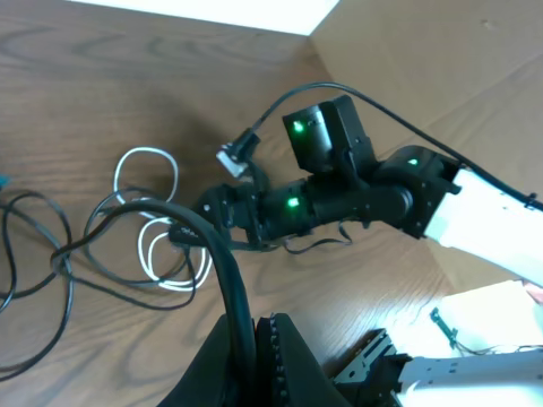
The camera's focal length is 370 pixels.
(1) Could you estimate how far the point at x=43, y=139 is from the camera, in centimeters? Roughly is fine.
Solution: 47
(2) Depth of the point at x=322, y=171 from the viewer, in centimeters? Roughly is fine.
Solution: 37
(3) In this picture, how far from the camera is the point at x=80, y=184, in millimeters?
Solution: 474
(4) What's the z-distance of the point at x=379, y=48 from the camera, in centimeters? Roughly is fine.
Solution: 94
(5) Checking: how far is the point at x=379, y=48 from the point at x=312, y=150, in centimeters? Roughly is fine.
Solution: 72
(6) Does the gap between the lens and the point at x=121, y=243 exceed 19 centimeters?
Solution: Yep
